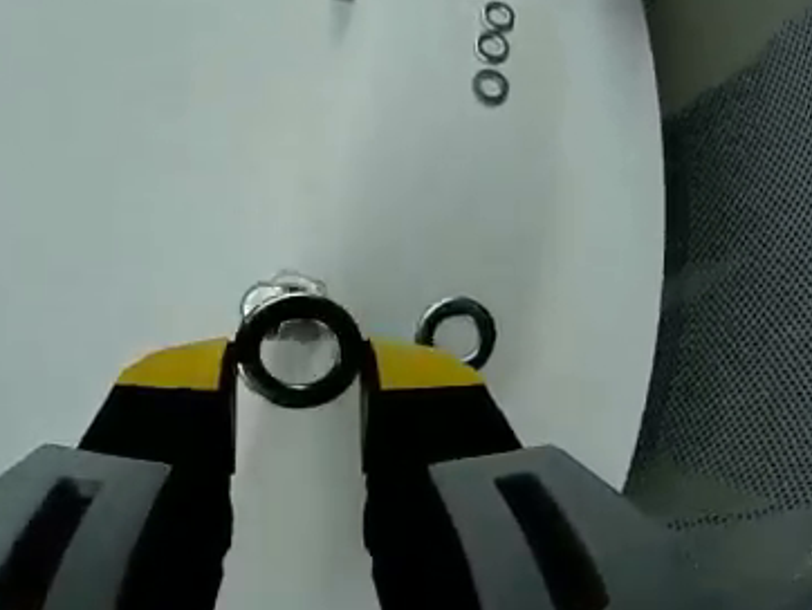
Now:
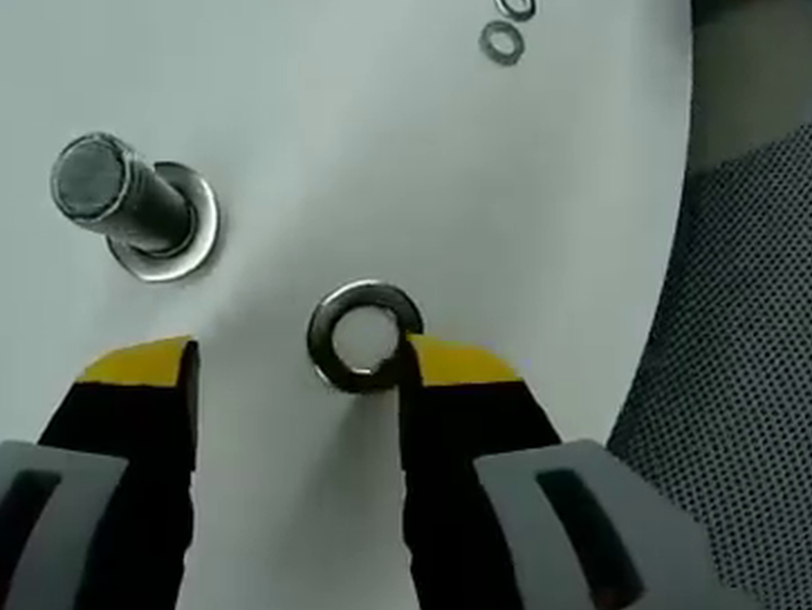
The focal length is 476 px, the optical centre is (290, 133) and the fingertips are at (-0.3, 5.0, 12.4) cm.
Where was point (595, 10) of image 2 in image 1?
[556, 26]
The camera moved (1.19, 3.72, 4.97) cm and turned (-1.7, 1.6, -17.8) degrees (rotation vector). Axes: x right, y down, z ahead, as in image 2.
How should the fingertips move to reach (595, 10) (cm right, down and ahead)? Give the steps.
Match in image 1: (556, 26)
Lens distortion: too large to triangulate
Depth by eye: about 18.3 cm
Right of the camera: about 14.2 cm
Down from the camera: about -5.7 cm
From the fingertips = (right, down, depth) - fingertips = (14.2, -5.7, 18.3) - (-0.3, 5.0, 12.4) = (14.5, -10.7, 5.9) cm
Between the fingers? no
